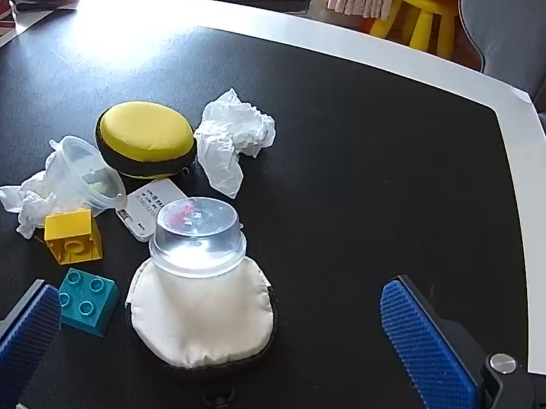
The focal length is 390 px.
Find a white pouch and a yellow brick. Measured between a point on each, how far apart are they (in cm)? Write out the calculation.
White pouch: at (203, 316), depth ≈ 20.3 cm
Yellow brick: at (72, 236), depth ≈ 22.1 cm
Difference across the image ≈ 9.0 cm
Depth difference = 22.1 - 20.3 = 1.8 cm
Total distance = √(difference across the image² + depth difference²) = √(9.0² + 1.8²) = 9.2 cm
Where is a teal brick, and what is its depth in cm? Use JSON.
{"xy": [87, 301], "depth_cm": 20.0}
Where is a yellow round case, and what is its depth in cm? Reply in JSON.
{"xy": [146, 137], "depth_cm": 27.0}
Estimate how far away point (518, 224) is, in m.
0.26
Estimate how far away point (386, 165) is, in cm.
30.8
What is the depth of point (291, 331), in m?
0.21
